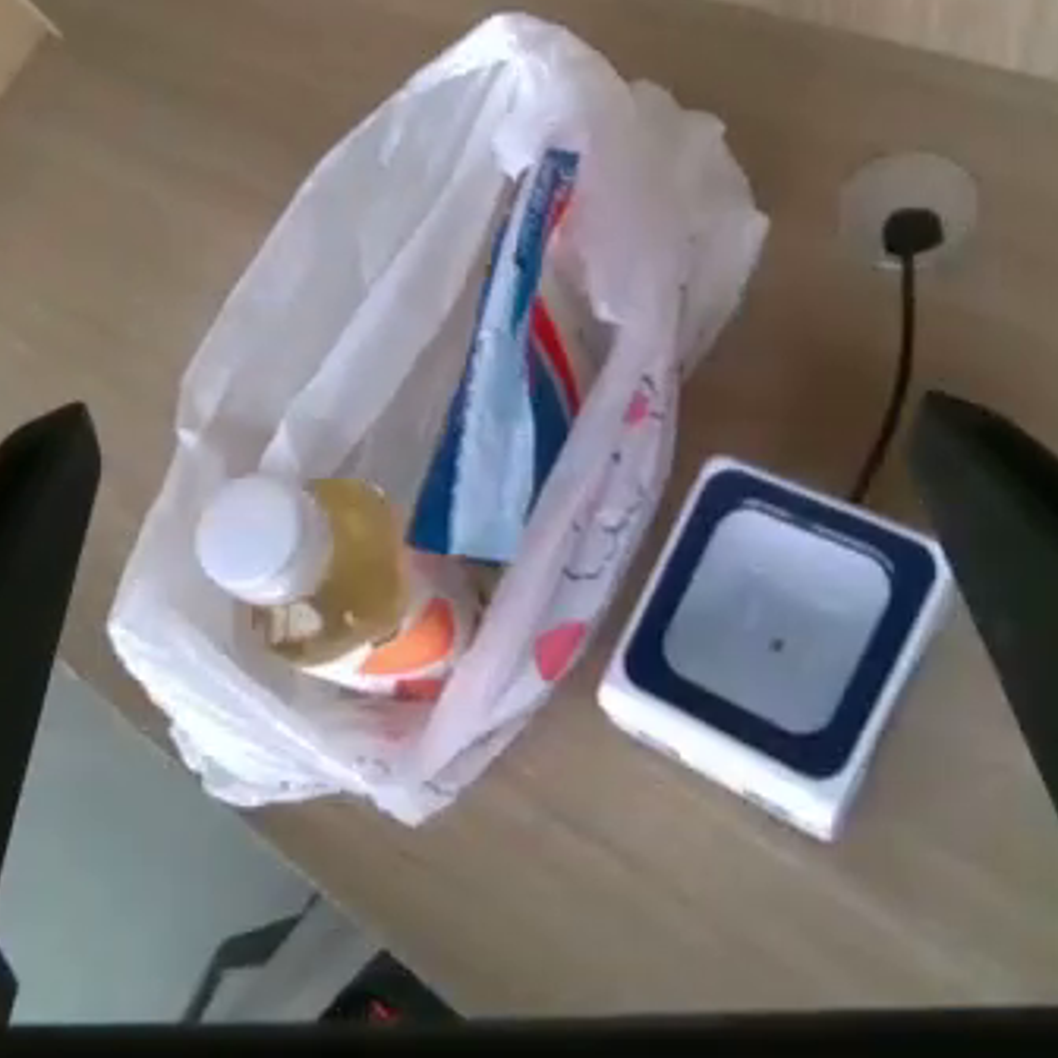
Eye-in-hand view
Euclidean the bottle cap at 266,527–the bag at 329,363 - 7.1 inches.
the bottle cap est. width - 1.7 inches.
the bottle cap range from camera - 12.9 inches.
